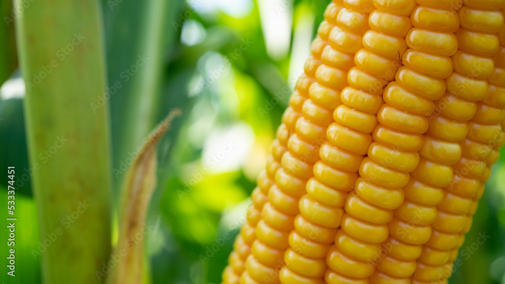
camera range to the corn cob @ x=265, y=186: 13.3 cm
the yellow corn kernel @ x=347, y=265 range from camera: 11.9 cm
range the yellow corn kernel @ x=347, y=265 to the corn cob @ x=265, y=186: 2.5 cm
